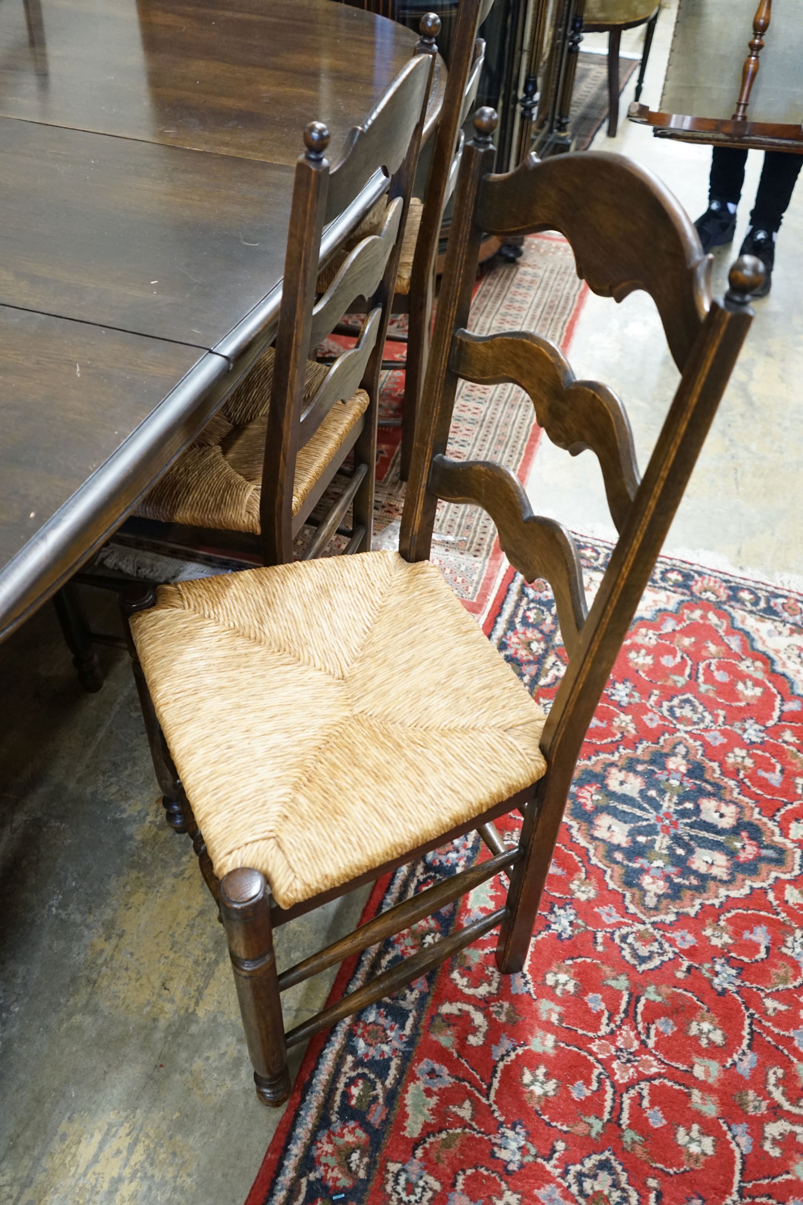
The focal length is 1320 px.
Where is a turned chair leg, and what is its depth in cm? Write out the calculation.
Location: (149, 716)
Opposite edges: (130, 588), (176, 832)
Apparent size = sqrt((176 - 130)^2 + (832 - 588)^2) = 248 px
True size: about 36.0 cm
Depth = focal length * true size / apparent size = 1320 * 36.0 / 248 = 191.6 cm
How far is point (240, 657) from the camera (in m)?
1.69
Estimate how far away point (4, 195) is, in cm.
181.2
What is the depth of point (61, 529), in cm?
137.7
